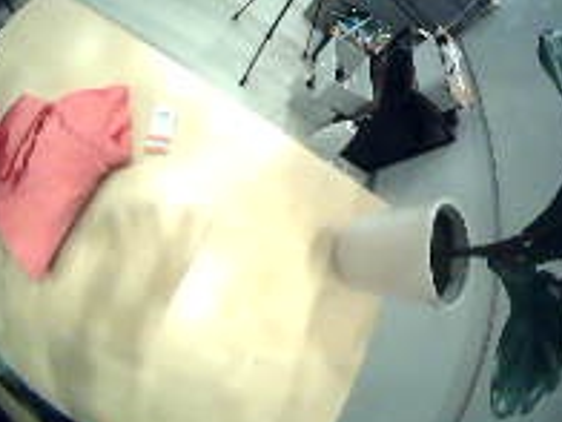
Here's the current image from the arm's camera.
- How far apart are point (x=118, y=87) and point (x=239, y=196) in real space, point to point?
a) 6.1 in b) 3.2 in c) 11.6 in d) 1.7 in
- c)
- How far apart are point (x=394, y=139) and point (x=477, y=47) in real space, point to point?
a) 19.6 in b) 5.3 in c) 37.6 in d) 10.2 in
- c)
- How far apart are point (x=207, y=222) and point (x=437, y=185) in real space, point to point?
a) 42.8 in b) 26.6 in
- a)
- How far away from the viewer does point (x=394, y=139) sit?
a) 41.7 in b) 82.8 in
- a)
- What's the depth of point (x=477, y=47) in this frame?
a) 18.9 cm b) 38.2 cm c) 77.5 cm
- c)
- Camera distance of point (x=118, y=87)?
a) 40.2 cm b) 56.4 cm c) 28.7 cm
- c)
